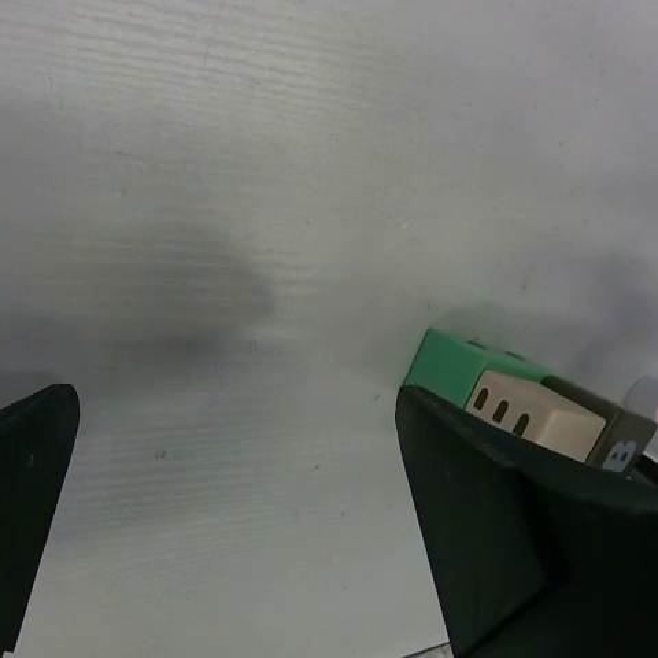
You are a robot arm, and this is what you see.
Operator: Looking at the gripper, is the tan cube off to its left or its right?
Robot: Right
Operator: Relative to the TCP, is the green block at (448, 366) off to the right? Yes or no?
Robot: Yes
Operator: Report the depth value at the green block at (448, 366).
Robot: About 19.1 centimetres
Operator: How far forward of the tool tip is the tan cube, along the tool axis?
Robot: About 1.0 centimetres
